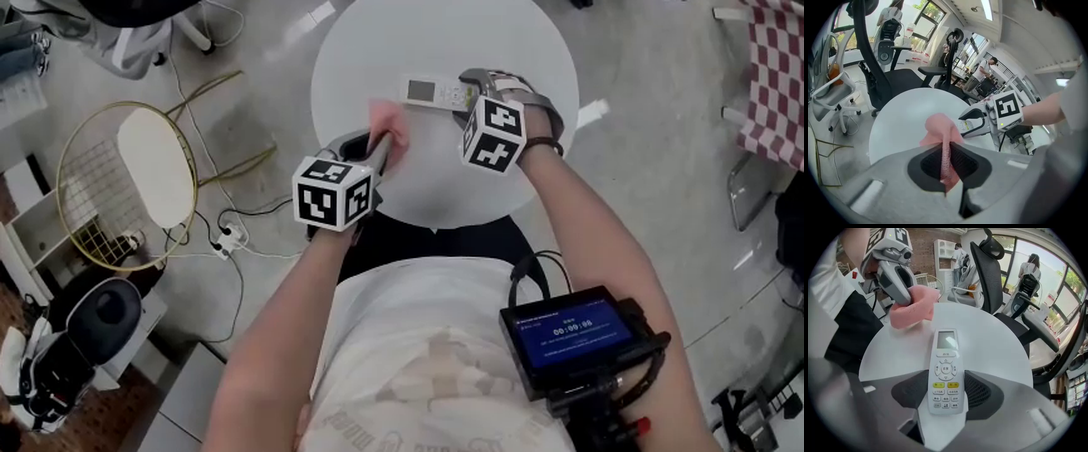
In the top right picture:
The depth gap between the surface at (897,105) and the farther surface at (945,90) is 54 cm.
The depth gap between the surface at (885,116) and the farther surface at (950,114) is 14 cm.
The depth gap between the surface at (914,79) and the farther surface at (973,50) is 277 cm.
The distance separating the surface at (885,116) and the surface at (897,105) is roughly 5 cm.
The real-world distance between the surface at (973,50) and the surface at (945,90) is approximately 501 cm.
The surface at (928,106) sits 24 cm from the camera.
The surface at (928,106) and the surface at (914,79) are 59 cm apart.
